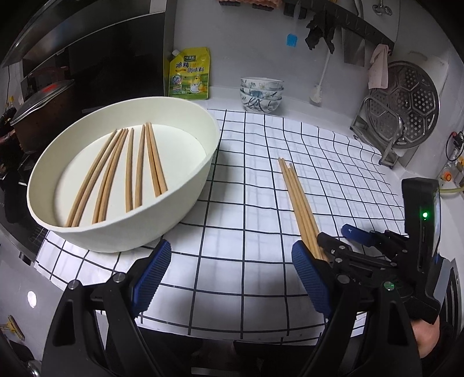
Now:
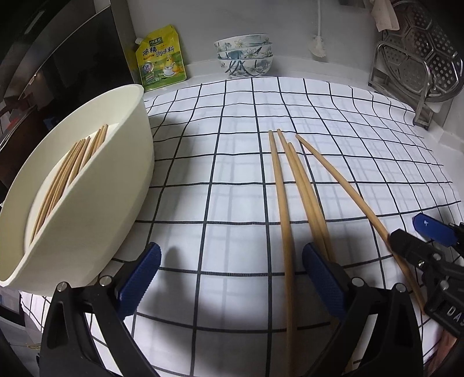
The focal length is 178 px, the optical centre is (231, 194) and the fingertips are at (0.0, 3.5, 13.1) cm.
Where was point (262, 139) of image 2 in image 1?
[272, 163]
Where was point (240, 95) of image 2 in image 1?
[255, 127]
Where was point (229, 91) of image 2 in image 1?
[247, 121]
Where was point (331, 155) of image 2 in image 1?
[312, 179]
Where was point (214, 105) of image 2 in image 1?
[237, 131]
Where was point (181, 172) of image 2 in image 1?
[223, 175]
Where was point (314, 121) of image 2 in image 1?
[304, 156]
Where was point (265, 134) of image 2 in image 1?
[274, 160]
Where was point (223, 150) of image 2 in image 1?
[249, 165]
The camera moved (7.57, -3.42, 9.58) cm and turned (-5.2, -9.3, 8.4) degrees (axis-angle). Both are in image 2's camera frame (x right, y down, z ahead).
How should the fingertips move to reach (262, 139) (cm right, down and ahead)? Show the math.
In image 1: (272, 163)
Lens distortion: small
With the camera's turn undone = (272, 163) rotated by (5.2, 9.3, -8.4) degrees = (298, 136)
Parallax in x = 298 - 262 = 36 px
Pixels from centre = 298 - 231 = 67 px
Depth = (focal length * move right - pixels from centre * move ahead) / parallax = (178 * 7.57 - 67 * 9.58) / 36 = (1347.46 - 641.86) / 36 = 705.6 / 36 = 19.6 cm
Right of the camera: about 3.6 cm
Down from the camera: about -6.4 cm
Offset = (right, down, depth) - fingertips = (3.6, -6.4, 19.6) - (0.0, 3.5, 13.1) = (3.6, -9.9, 6.5) cm
Between the fingers? no
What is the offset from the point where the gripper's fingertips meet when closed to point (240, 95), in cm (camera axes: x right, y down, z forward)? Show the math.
In image 1: (255, 127)
Lens distortion: significant, but it mostly cancels in the depth
With the camera's turn undone = (255, 127) rotated by (5.2, 9.3, -8.4) degrees = (275, 100)
Parallax in x = 275 - 240 = 35 px
Pixels from centre = 275 - 231 = 44 px
Depth = (focal length * move right - pixels from centre * move ahead) / parallax = (178 * 7.57 - 44 * 9.58) / 35 = (1347.46 - 421.52) / 35 = 925.94 / 35 = 26.5 cm
Right of the camera: about 1.4 cm
Down from the camera: about -16.6 cm
Offset = (right, down, depth) - fingertips = (1.4, -16.6, 26.5) - (0.0, 3.5, 13.1) = (1.4, -20.1, 13.4) cm
Between the fingers? no
